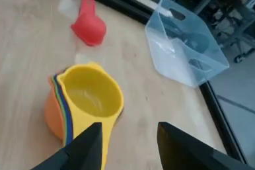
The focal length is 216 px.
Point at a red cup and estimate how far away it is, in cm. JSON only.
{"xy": [88, 28], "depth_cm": 36.4}
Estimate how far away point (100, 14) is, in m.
0.456
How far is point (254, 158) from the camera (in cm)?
196.5
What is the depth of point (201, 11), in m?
3.440
